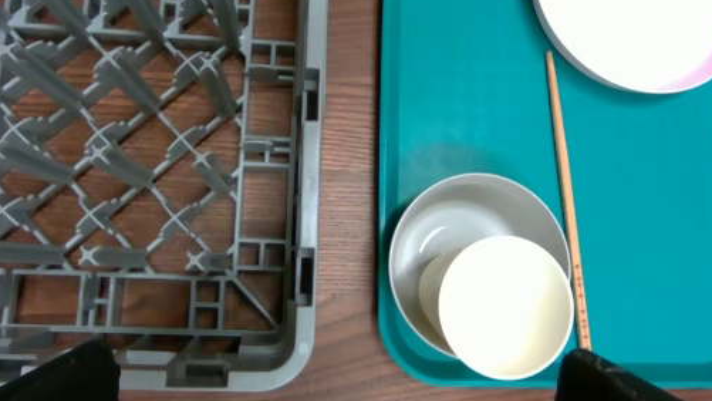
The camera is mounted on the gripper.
Does point (515, 396) lie farther from the camera than point (526, 248)?
Answer: yes
how far away is point (273, 14) from point (481, 367)
[inches]
Answer: They're about 11.1in apart.
Estimate how far from the lens point (481, 367) is. [inches]
Answer: Around 9.7in.
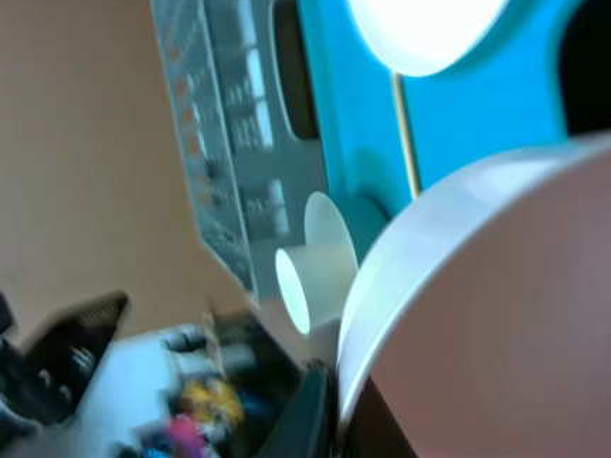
Does point (549, 304) lie farther from the camera than point (55, 312)?
Answer: no
how far away is point (116, 206) from point (74, 299)
[inches]
Answer: They're about 8.3in apart.
Estimate how far from the lens point (74, 299) is. [inches]
Answer: Around 38.4in.
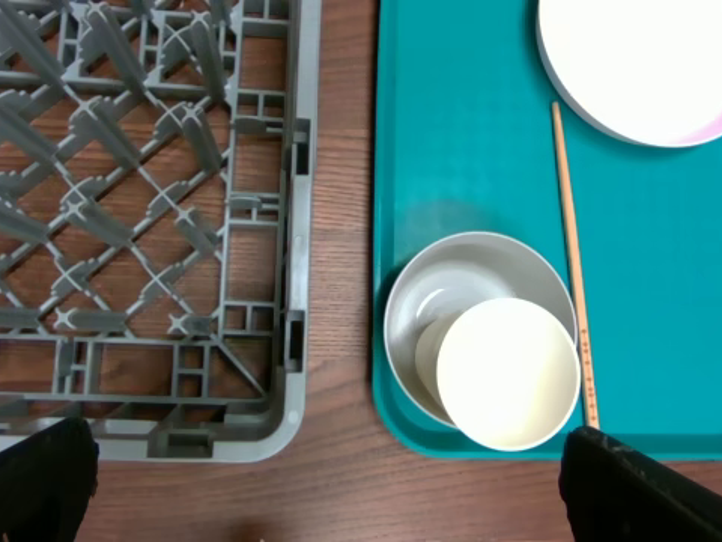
Does point (594, 334) lie farther from the camera than point (521, 413)?
Answer: yes
how far away is point (521, 413) from point (594, 334)
[inches]
Answer: They're about 5.5in apart.
Estimate how far from the lens point (196, 71) is. [inches]
Answer: Around 13.0in.
